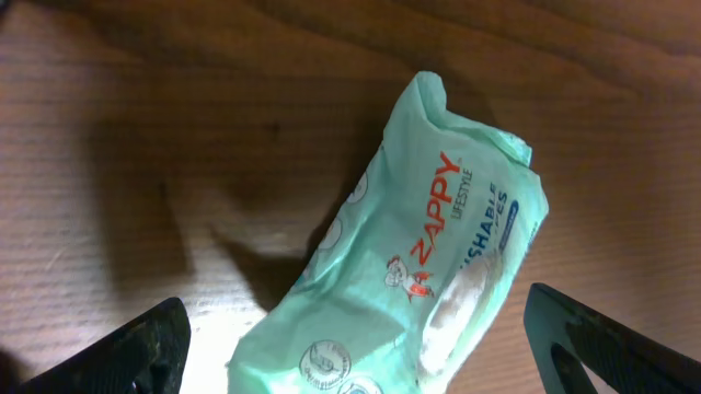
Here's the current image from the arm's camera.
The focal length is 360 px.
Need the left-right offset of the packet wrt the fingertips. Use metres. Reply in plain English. The arm's lateral step to align the jaws with the packet is 0.007 meters right.
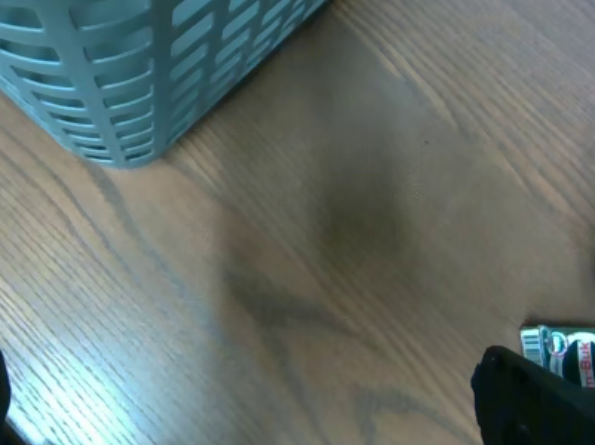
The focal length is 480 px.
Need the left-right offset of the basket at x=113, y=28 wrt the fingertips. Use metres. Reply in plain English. The arm's lateral step to align the jaws with the basket is 0.041 meters left.
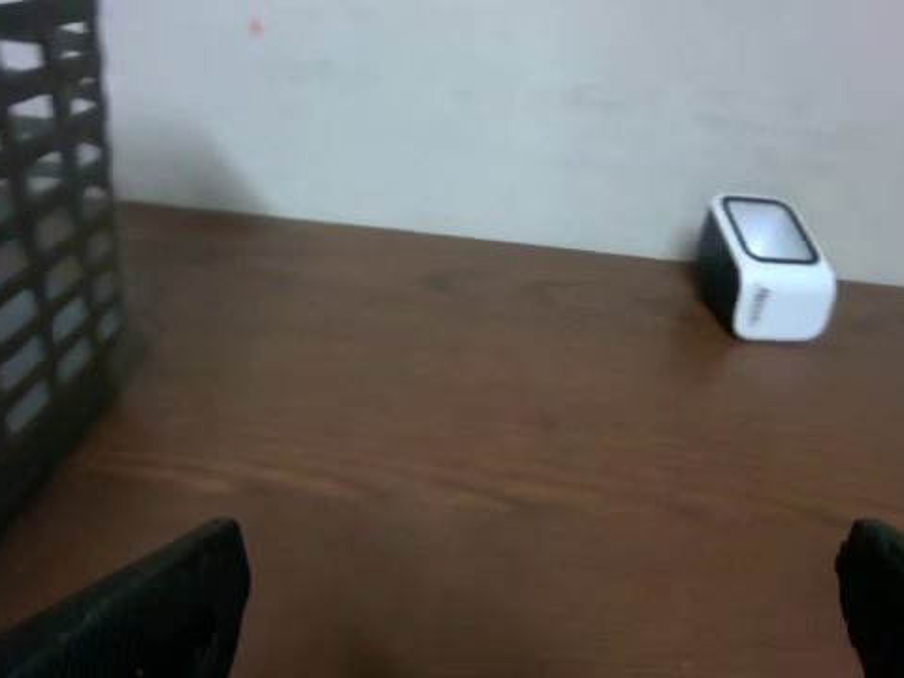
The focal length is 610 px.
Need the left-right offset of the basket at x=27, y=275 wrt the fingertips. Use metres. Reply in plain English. The arm's lateral step to align the jaws with the basket is 0.208 meters left.
